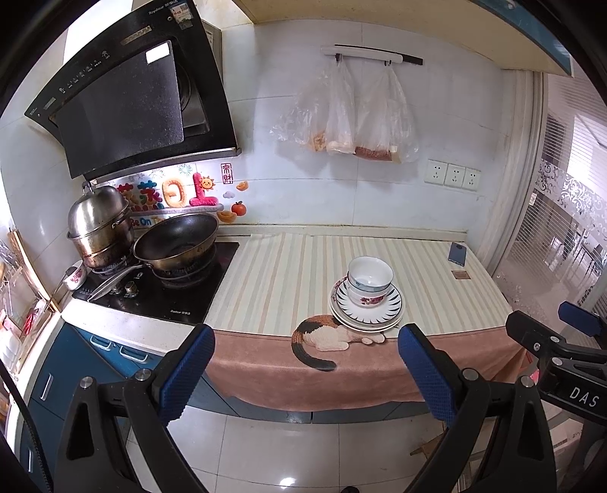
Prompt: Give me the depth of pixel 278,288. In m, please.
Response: It's 0.683m away.

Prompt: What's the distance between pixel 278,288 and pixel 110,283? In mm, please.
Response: Roughly 490mm.

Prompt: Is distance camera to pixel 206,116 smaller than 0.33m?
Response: nope

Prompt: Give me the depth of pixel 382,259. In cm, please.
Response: It's 79.3cm away.

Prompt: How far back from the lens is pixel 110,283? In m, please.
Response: 0.443m, roughly.

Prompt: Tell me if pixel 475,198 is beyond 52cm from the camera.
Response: yep

